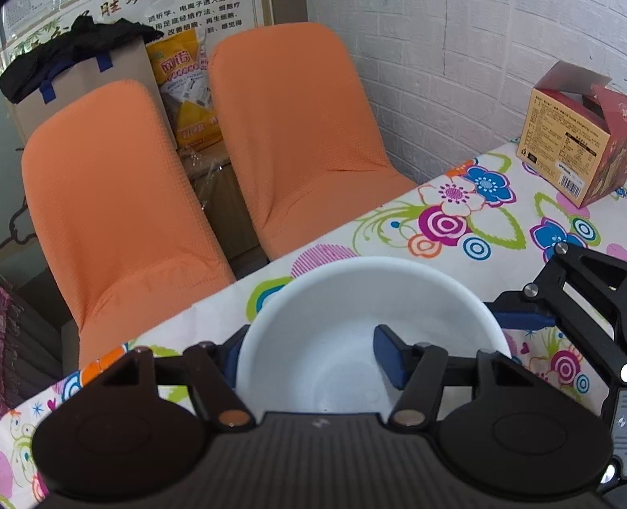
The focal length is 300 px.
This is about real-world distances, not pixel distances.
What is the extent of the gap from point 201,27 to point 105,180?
2.120ft

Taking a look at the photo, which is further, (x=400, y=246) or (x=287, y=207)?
(x=287, y=207)

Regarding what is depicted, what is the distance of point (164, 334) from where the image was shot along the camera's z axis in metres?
0.202

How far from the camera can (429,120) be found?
26.70 inches

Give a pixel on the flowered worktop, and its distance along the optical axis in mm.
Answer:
(454, 217), 257 mm

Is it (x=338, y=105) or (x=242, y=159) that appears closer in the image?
(x=242, y=159)

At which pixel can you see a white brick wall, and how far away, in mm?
[434,73], 577 mm

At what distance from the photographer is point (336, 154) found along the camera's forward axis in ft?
2.267

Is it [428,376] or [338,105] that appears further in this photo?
[338,105]

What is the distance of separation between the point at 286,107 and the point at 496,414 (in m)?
0.646

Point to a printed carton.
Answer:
(574, 141)

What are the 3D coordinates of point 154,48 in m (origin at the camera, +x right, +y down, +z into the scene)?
(-0.478, -0.611, 0.630)

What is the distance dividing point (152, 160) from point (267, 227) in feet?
0.907

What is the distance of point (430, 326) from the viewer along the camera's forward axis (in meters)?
0.129

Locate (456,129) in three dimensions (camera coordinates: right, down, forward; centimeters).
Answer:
(34.4, -30.7, 62.0)

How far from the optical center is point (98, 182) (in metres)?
0.438

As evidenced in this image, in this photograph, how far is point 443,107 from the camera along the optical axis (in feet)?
2.023

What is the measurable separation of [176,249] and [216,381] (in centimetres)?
53.7

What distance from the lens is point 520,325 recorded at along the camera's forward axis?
11.4cm

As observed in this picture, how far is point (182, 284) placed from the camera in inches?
21.04
